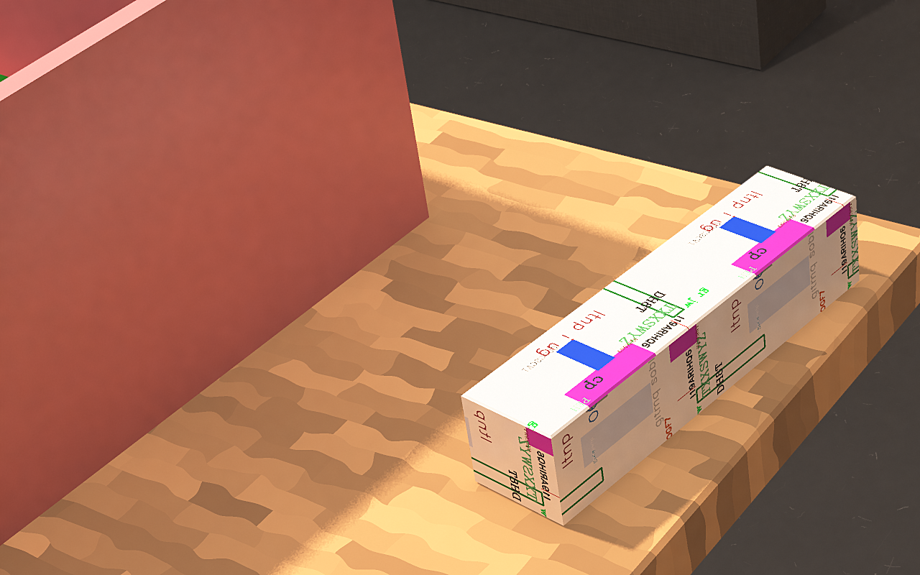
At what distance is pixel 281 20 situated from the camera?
2.949 ft

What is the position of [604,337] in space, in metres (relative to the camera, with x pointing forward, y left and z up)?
(0.844, -0.055, -0.019)

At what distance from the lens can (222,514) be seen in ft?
2.810

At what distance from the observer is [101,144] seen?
0.841m

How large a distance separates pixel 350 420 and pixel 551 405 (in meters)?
0.113

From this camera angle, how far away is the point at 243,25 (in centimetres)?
88.2

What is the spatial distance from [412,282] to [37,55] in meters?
0.282

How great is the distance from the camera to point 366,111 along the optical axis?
0.957 m

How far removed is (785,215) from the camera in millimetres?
896

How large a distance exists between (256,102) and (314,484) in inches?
6.25

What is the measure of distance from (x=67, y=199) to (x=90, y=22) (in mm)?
272

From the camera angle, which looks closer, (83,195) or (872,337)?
(83,195)

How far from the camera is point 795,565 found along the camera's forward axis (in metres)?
1.788

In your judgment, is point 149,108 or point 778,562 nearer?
point 149,108

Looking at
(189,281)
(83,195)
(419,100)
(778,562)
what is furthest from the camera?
(419,100)

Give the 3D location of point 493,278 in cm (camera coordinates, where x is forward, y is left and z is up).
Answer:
(96.4, -1.5, 0.4)

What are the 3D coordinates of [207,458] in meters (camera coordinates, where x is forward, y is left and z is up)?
(0.886, 0.101, -0.069)

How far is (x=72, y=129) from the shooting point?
827 mm

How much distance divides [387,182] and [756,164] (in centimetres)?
135.3

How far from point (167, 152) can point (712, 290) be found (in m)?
0.220

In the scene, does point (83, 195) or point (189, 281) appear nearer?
point (83, 195)

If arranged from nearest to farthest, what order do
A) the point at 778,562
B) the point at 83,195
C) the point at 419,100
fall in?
the point at 83,195
the point at 778,562
the point at 419,100

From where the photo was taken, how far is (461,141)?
1063 mm
